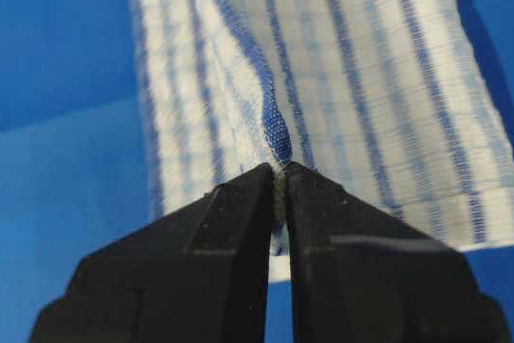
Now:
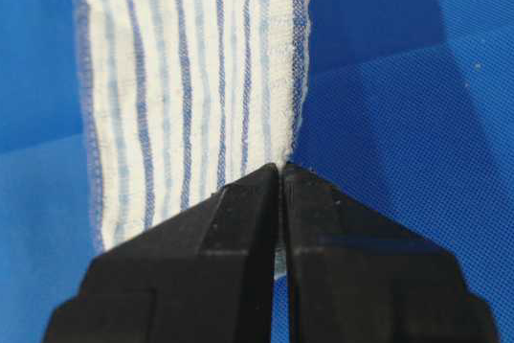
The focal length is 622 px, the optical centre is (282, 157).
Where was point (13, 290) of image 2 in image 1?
[85, 245]
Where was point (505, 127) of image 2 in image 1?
out of view
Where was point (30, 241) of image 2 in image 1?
[102, 195]
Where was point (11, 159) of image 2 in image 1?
[84, 112]
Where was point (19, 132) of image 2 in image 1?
[92, 84]
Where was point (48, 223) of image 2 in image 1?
[121, 176]
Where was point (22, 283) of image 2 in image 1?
[94, 237]
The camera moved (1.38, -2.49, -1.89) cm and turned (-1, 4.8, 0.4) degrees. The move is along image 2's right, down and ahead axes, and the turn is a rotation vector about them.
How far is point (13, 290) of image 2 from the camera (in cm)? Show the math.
In image 1: (85, 245)
Lens distortion: small
Corrected for the turn = (85, 245) rotated by (1, -4.8, -0.4) degrees = (27, 238)
Disparity in y = 238 - 290 = -52 px
Pixels from centre = 238 - 157 = 81 px
Depth = (focal length × move down - pixels from centre × move ahead) / disparity = (622 × (-2.49) - 81 × (-1.89)) / (-52) = (-1548.78 - (-153.09)) / (-52) = -1395.69 / (-52) = 26.8 cm
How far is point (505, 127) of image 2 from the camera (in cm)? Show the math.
In image 1: out of view, so can't triangulate
Depth by eye ≈ 24.3 cm
